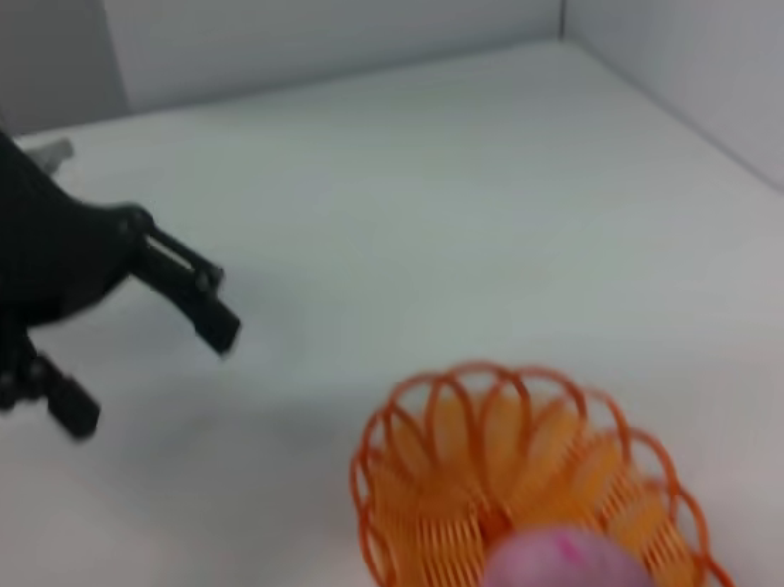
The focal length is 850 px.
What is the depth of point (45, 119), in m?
1.123
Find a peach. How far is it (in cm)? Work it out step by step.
Position in the image: (565, 567)
Edges: (486, 567), (643, 567)
Span in the image = 643 - 486 = 157 px
Real span ~ 5.2 cm
Distance = focal length * real span / span in the image = 850 * 5.2 / 157 = 28.2 cm
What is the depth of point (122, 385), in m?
0.463
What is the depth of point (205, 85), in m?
0.753
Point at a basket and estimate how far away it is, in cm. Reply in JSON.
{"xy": [443, 497], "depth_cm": 37.4}
